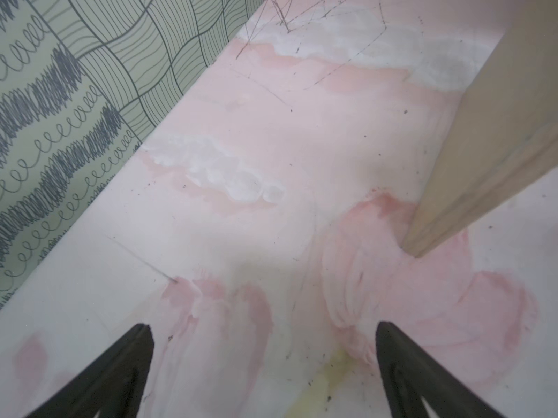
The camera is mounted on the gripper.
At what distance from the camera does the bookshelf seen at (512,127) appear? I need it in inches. 3.3
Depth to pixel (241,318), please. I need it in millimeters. 149
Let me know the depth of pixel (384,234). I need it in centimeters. 16.1
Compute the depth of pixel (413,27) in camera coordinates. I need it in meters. 0.249
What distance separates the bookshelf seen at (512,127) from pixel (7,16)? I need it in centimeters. 29.3
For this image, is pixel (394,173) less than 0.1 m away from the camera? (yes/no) no
